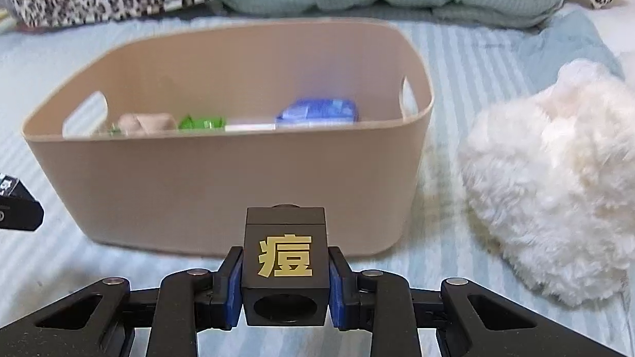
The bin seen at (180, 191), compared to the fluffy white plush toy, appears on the left side in the image.
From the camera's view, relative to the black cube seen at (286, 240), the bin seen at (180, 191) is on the left.
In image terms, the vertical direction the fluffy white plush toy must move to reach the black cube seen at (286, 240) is down.
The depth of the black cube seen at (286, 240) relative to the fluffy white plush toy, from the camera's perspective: closer.
